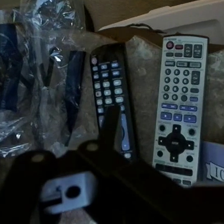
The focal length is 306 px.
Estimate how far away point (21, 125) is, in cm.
38.3
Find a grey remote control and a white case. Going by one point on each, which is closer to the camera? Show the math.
Grey remote control: pixel (180, 102), depth ≈ 32.6 cm
White case: pixel (204, 17), depth ≈ 74.1 cm
Comparison: 32.6 < 74.1
Answer: grey remote control
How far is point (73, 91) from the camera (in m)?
0.382
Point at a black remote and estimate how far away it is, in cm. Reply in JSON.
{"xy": [112, 98], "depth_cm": 34.9}
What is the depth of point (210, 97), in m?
0.335
